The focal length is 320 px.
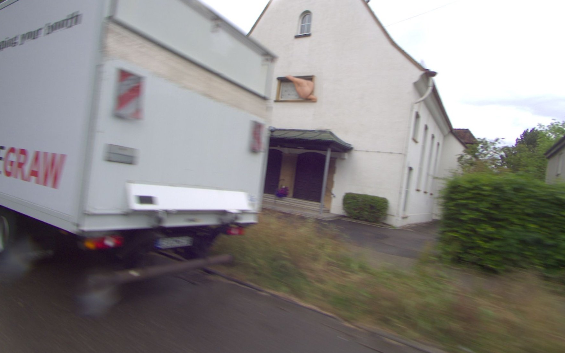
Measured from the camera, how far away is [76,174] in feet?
9.48

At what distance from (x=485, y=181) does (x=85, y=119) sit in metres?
7.38

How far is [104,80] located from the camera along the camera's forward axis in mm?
2814

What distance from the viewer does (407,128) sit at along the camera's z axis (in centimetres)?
1352

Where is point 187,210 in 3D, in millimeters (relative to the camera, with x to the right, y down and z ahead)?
(-1063, 364, 3546)

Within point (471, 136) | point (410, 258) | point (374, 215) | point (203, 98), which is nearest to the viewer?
point (203, 98)

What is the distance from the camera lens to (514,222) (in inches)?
267

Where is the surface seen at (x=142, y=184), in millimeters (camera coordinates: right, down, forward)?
(-1405, 75, 3192)

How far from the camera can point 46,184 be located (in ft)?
10.6

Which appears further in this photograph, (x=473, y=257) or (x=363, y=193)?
(x=363, y=193)

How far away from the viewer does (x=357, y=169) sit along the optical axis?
14496mm

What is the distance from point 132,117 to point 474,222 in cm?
715

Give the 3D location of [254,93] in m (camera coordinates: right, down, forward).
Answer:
(-0.41, -1.16, 4.66)

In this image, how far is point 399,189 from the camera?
13564mm

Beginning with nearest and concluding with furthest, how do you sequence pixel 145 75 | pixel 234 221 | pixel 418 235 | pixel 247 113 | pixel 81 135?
pixel 81 135 < pixel 145 75 < pixel 234 221 < pixel 247 113 < pixel 418 235

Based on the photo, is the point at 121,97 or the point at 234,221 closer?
the point at 121,97

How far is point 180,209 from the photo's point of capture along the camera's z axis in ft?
11.4

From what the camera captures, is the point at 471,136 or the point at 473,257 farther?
the point at 471,136

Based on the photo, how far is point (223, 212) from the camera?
413cm

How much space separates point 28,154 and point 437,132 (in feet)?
69.5

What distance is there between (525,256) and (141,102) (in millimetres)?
7315

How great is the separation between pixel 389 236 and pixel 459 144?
52.4ft

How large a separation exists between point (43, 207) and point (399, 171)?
1268cm
